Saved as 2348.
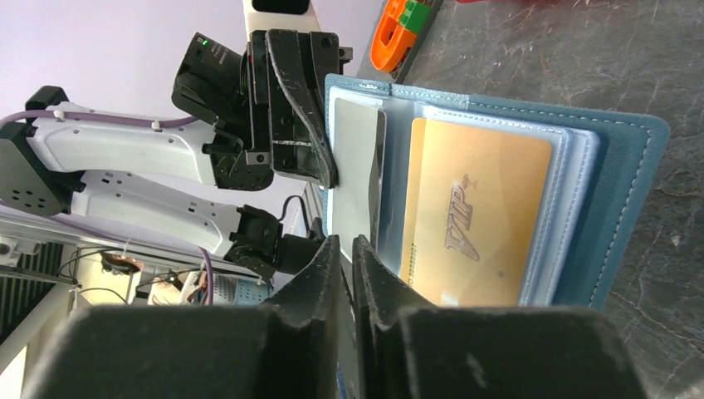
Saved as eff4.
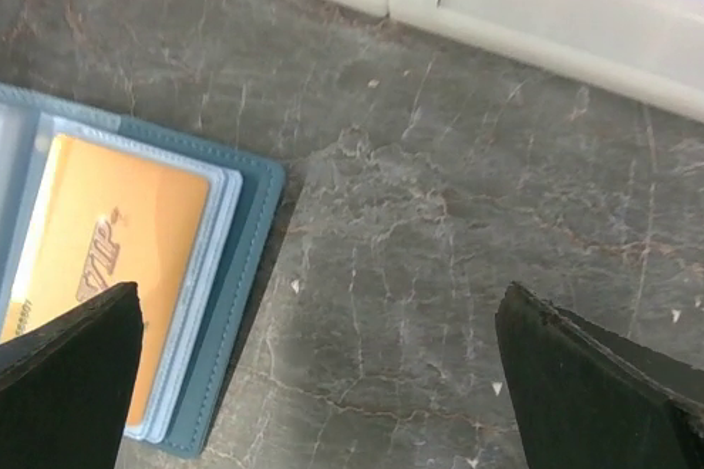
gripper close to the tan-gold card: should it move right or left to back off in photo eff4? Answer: Right.
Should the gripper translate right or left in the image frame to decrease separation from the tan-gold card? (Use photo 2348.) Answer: Right.
